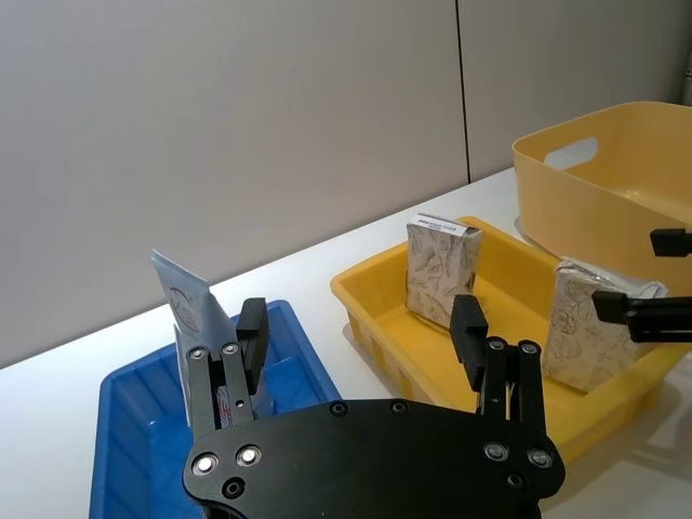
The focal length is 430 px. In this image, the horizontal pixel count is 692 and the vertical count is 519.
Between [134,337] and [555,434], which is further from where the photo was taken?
[134,337]

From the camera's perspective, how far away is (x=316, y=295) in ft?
1.746

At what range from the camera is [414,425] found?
11.8 cm

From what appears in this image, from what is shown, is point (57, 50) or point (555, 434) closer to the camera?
point (555, 434)

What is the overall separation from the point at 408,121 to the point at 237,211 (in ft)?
0.920

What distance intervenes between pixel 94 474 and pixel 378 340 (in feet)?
0.754

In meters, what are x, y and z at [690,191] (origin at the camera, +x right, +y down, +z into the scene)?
(0.425, -0.084, 0.517)

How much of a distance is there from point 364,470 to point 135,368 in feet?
1.140

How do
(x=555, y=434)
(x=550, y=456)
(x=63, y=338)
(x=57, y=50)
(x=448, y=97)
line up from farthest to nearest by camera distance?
(x=448, y=97) > (x=63, y=338) > (x=57, y=50) > (x=555, y=434) > (x=550, y=456)

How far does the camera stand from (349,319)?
0.438 m

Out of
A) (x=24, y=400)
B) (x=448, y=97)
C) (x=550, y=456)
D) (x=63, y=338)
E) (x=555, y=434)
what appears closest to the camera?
(x=550, y=456)

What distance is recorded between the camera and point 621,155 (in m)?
0.570

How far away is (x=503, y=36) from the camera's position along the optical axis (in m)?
0.628

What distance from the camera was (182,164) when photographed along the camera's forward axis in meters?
0.493

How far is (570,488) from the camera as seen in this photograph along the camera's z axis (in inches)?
12.00

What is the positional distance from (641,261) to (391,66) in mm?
383

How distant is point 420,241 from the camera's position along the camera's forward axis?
0.408 metres

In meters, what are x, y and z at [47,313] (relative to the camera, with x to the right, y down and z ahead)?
(-0.344, 0.061, 0.487)

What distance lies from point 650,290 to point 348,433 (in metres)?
0.235

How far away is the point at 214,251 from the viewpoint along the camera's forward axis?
55.8 centimetres

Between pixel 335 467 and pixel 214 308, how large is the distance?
0.194 meters

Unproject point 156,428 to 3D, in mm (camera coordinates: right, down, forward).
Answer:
(-180, 160, 403)

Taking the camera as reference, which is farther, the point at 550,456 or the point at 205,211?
the point at 205,211
